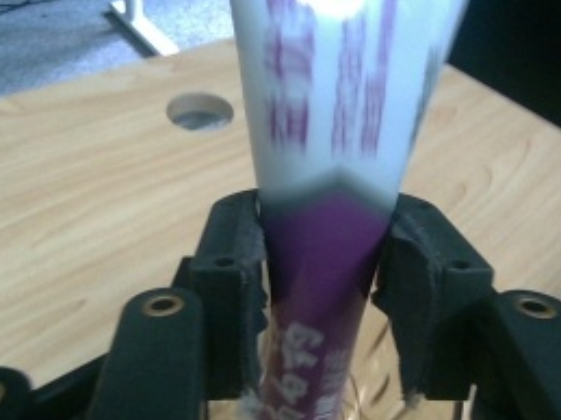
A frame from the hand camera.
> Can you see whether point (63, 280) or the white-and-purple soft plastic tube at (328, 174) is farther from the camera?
point (63, 280)
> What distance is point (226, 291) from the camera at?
72 millimeters
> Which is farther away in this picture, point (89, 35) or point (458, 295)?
point (89, 35)
